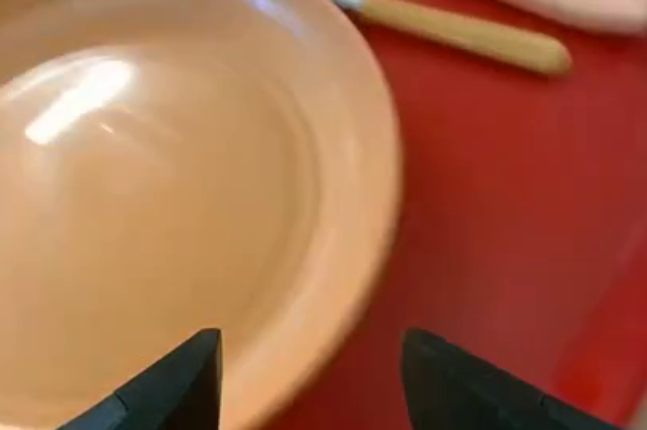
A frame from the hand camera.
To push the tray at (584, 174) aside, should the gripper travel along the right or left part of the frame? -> right
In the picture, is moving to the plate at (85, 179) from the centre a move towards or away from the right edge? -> away from
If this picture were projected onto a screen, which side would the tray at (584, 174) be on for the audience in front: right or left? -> right
